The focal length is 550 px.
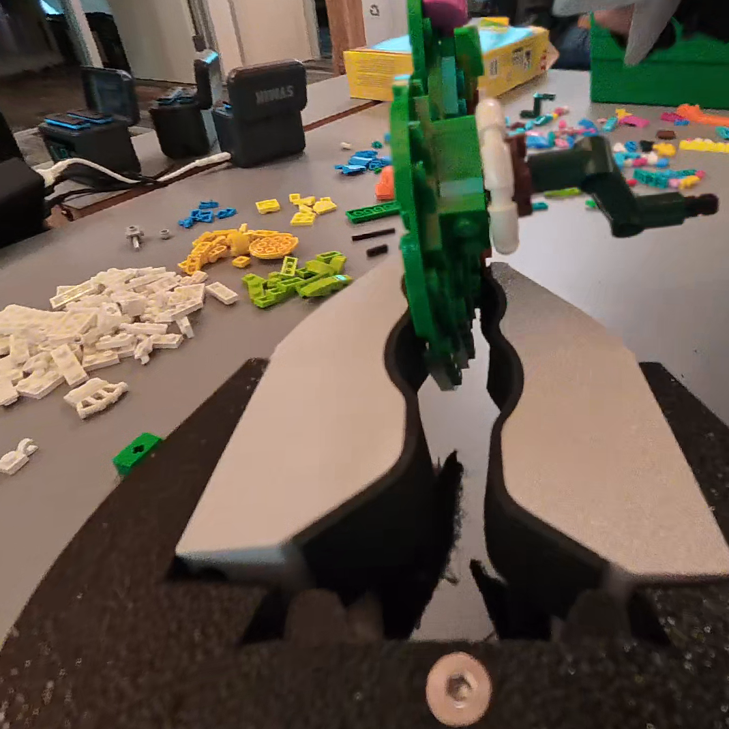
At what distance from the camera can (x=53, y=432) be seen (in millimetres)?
268

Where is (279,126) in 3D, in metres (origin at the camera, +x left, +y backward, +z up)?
(0.076, -0.521, 0.230)

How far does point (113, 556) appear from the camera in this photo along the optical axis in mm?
72

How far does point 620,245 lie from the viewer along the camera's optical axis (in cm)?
33.5

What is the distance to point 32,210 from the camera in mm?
449

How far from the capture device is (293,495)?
0.075 metres

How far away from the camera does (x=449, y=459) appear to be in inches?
8.68

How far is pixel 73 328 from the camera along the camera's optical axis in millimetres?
319

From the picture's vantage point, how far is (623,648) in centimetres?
5.2

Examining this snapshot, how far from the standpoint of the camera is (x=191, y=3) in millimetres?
4149
